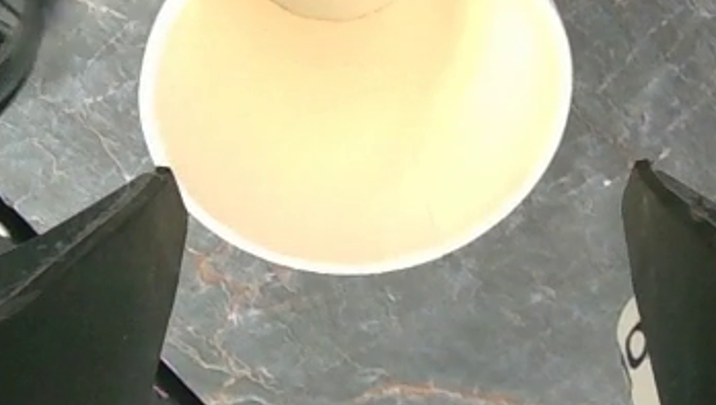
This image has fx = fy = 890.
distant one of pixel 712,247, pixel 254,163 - Pixel 254,163.
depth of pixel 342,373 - 39 cm.
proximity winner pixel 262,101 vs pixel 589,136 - Pixel 262,101.
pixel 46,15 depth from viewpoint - 28 cm.
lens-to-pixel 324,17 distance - 28 cm.
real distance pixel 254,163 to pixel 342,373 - 20 cm.
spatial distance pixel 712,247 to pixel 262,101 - 15 cm.
